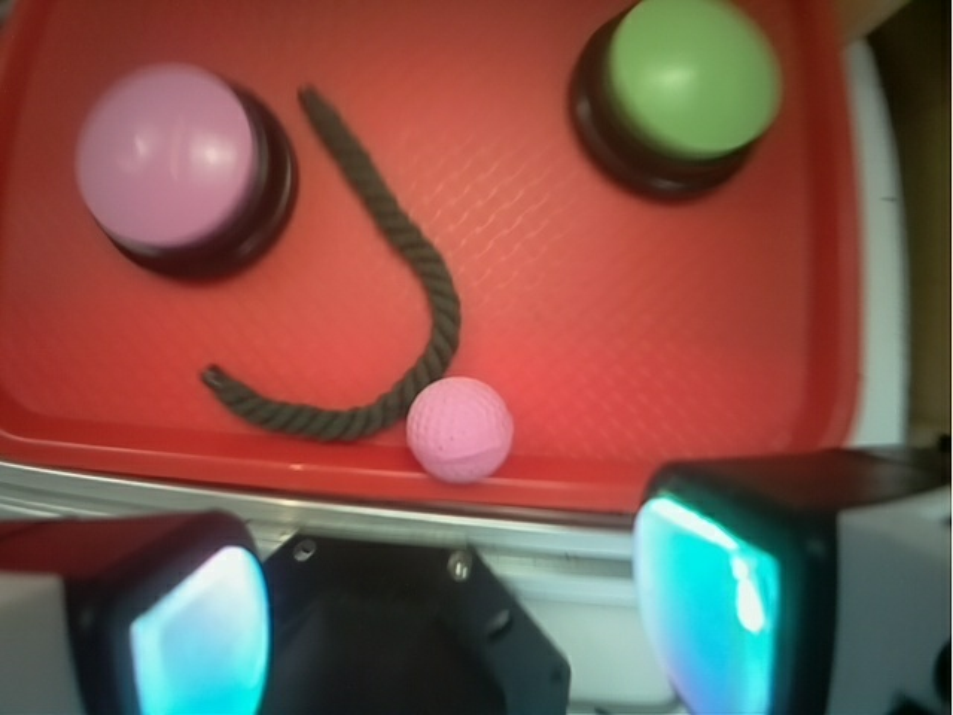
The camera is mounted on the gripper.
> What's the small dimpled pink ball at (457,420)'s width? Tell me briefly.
About 4.0 cm, judging by the image.
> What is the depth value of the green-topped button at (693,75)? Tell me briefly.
18.3 cm, roughly.
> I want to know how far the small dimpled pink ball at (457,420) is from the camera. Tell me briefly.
It's 18.3 cm away.
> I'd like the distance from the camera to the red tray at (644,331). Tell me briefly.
Approximately 21.5 cm.
